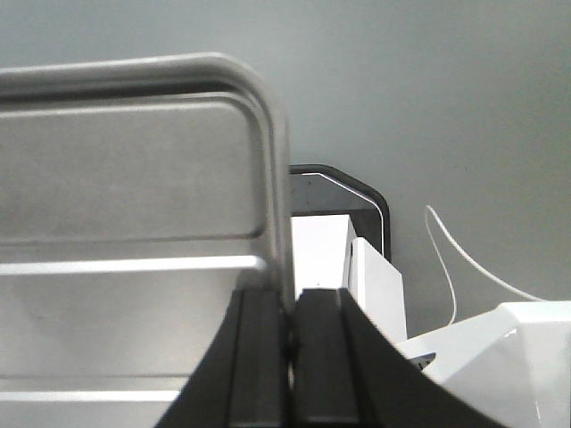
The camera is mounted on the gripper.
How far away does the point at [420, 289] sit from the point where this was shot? 136.0cm
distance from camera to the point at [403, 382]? 7.6cm
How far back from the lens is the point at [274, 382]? 7.9cm
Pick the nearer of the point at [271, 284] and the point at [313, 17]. the point at [271, 284]
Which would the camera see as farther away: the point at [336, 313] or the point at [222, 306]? the point at [222, 306]
